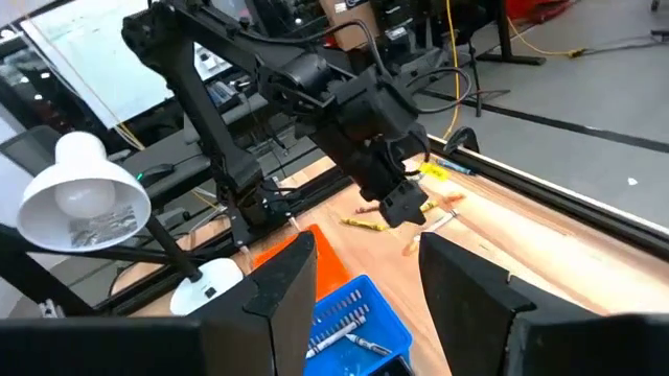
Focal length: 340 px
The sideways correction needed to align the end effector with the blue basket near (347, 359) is 0.3 centimetres to the left.
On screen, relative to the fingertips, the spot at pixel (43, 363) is lower.
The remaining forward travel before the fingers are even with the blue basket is 20.3 centimetres.
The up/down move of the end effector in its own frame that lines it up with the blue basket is 27.1 centimetres down.
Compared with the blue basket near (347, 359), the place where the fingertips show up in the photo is higher.
